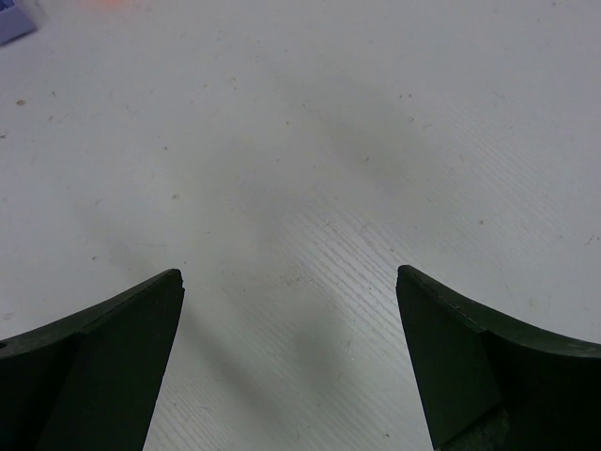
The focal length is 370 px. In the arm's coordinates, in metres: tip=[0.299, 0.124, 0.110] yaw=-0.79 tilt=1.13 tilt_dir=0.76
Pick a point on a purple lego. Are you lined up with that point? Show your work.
Purple lego: pixel (17, 23)
Going straight down, the gripper lands at: (287, 294)
Error right in the picture: about -0.187 m
Error up in the picture: about 0.182 m
Picture right, in the arm's axes = (cos(yaw), sin(yaw)) = (cos(-0.79), sin(-0.79)) = (0.704, -0.710)
Picture up, in the arm's axes = (-sin(yaw), cos(yaw)) = (0.710, 0.704)
Move = error right * picture right + error up * picture up = -0.187 * (0.704, -0.710) + 0.182 * (0.710, 0.704) = (-0.002, 0.261) m
New position = tip + move = (0.299, 0.124) + (-0.002, 0.261) = (0.297, 0.385) m
Length of the move = sqrt((-0.002)^2 + 0.261^2) = 0.261 m
Lined up (within 0.02 m)? 0.261 >= 0.02, so no
